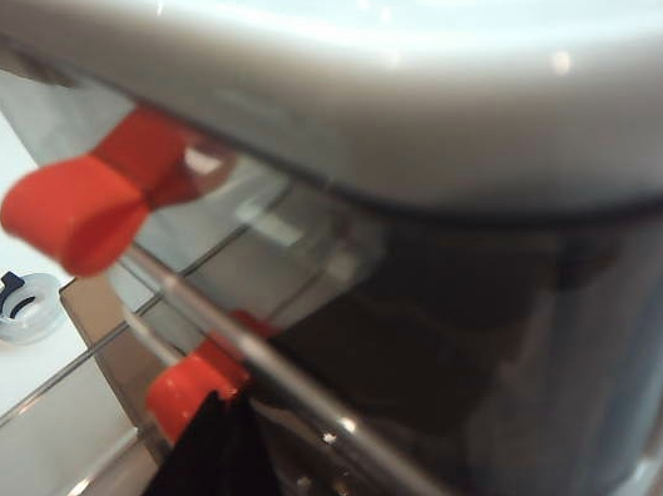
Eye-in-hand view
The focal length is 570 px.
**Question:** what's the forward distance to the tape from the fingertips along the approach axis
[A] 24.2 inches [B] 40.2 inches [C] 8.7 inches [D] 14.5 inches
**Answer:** C

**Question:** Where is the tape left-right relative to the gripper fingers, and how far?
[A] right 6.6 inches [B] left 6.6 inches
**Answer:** B

